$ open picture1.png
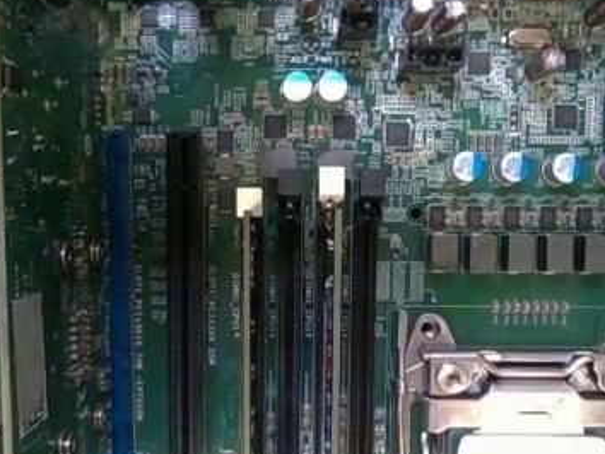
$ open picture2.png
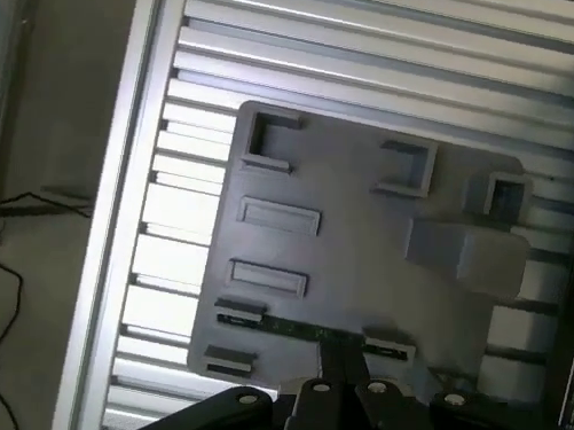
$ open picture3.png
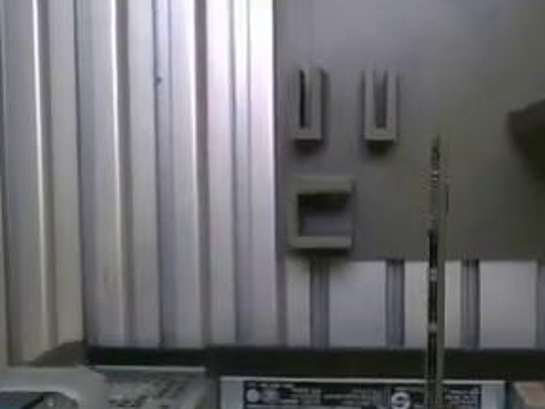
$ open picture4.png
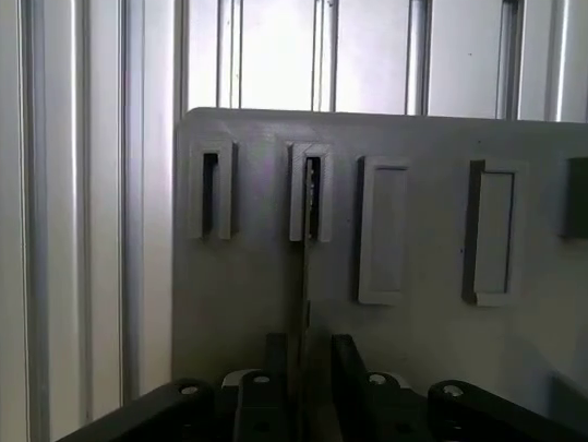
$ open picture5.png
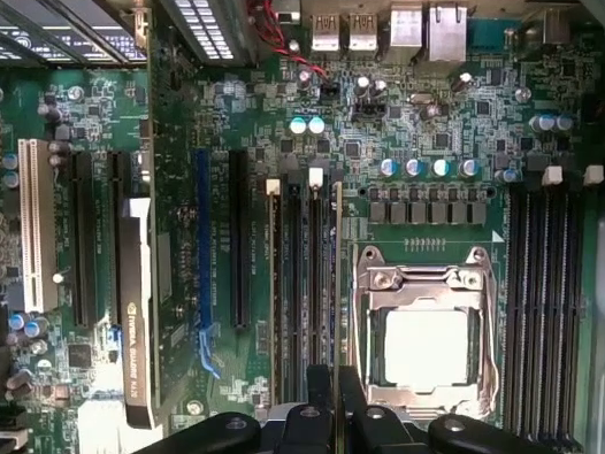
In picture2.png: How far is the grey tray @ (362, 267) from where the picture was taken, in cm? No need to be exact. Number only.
33
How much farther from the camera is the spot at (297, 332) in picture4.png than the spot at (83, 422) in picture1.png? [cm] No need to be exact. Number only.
3
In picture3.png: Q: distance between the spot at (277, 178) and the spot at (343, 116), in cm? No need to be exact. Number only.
5
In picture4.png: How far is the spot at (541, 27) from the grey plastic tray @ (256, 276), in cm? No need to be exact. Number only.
16
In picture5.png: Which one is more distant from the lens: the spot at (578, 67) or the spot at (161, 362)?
spot at (578, 67)
